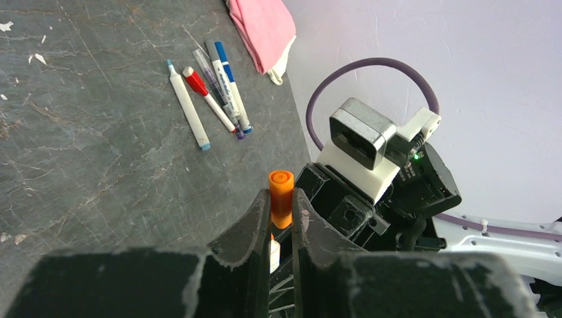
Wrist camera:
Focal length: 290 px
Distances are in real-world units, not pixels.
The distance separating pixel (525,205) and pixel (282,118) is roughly 23.2 in.
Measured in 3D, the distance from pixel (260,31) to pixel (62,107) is 16.4 in.
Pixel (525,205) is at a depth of 25.5 in.
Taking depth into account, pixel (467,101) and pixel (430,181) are 20.2 in apart.
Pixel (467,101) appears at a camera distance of 25.7 in.
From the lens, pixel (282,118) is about 25.0 in away.
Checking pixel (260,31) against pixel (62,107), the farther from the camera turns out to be pixel (260,31).
